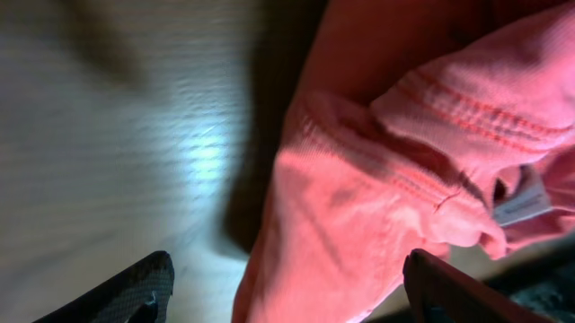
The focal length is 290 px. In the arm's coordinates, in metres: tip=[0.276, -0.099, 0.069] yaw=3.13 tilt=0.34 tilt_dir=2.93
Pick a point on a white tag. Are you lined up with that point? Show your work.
White tag: pixel (527, 205)
Where the gripper would land: (239, 152)
Gap right in the image ≈ 0.129 m
Gap up in the image ≈ -0.012 m
Image right, in the arm's axes = (cos(yaw), sin(yaw)) = (cos(3.13), sin(3.13)) = (-1.000, 0.012)
Image up, in the arm's axes = (-sin(yaw), cos(yaw)) = (-0.012, -1.000)
Move = gap right × image right + gap up × image up = 0.129 × (-1.000, 0.012) + (-0.012) × (-0.012, -1.000) = (-0.129, 0.014) m
Target = tip + move = (0.276, -0.099) + (-0.129, 0.014) = (0.147, -0.085) m
Length of the move = √((-0.129)² + 0.014²) = 0.130 m
Lined up (within 0.02 m)? 0.130 ≥ 0.02, so no
